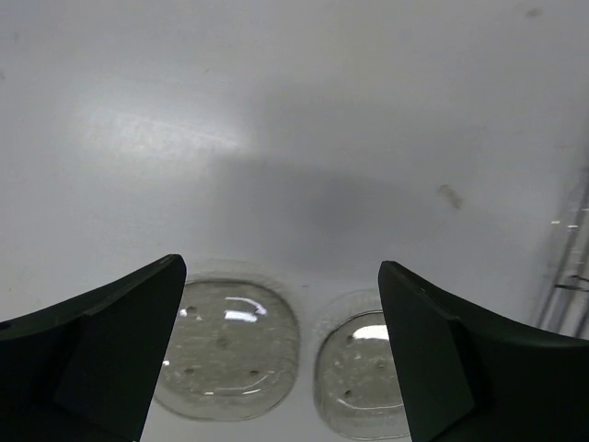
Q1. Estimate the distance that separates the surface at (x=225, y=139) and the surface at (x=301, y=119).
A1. 2.6 in.

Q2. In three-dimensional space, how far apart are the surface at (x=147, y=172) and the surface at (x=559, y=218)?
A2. 15.1 in.

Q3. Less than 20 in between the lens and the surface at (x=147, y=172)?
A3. Yes.

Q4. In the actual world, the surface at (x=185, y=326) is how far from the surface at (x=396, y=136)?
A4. 10.2 in.

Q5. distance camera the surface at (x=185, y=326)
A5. 13.3 in.

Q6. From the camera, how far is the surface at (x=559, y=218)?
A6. 13.7 in.

